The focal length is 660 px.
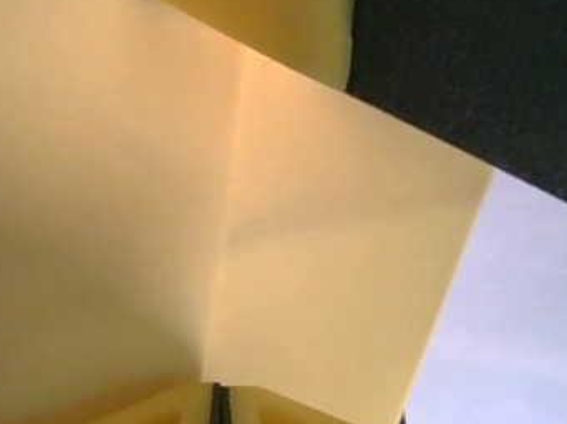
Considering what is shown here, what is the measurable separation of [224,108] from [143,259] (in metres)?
0.03

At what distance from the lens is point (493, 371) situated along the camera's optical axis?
163 millimetres

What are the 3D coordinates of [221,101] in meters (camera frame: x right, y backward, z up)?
(-0.009, -0.098, 0.017)

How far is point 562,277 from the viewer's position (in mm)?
189

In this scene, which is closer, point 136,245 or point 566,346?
point 136,245

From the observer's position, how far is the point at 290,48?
0.210 ft

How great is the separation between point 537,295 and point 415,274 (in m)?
0.06

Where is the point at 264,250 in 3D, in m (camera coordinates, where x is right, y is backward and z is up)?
(-0.003, -0.105, -0.006)

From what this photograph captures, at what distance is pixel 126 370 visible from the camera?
0.294 feet

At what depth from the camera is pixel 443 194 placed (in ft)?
0.46

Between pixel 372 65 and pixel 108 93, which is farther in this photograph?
pixel 108 93

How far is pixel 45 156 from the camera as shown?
0.08 metres

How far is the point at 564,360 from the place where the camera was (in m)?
0.19

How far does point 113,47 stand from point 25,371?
0.04 m

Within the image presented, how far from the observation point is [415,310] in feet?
0.44

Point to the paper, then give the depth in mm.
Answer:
[98,191], 84 mm

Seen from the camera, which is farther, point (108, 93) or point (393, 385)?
point (393, 385)
